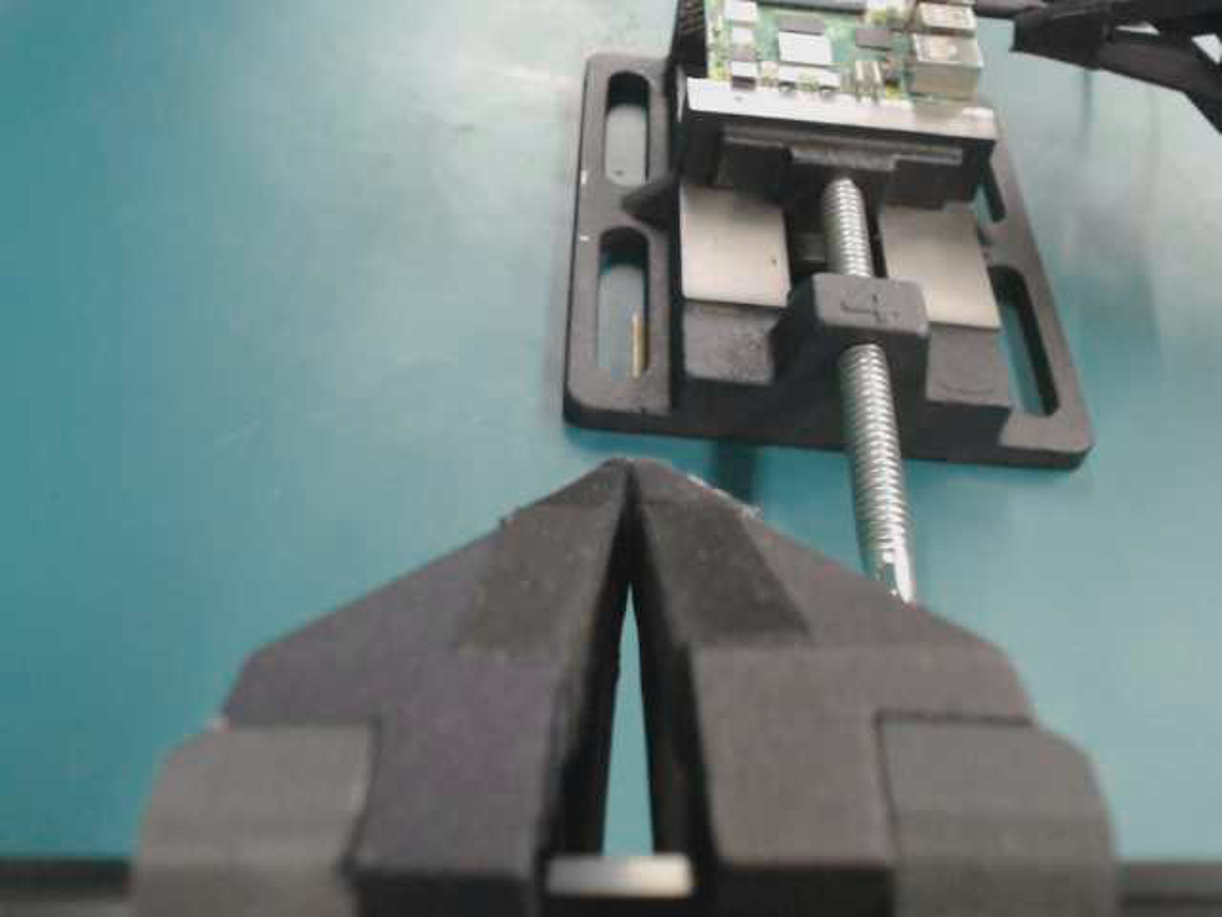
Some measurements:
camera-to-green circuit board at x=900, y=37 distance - 16.8 inches
